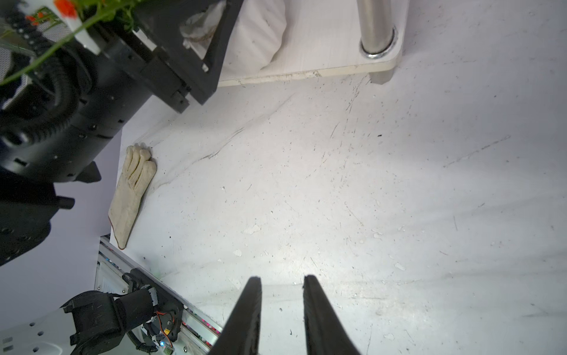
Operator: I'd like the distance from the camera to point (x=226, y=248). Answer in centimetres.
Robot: About 34.7 centimetres.
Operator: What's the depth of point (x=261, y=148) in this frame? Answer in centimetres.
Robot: About 32.0 centimetres.
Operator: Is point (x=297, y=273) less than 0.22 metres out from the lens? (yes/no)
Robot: No.
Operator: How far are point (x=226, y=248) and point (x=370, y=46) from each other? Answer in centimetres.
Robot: About 33.2 centimetres.
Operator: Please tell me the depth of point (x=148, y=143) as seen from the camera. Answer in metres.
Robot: About 0.494 metres.
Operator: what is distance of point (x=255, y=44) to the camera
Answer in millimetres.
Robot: About 215 millimetres.
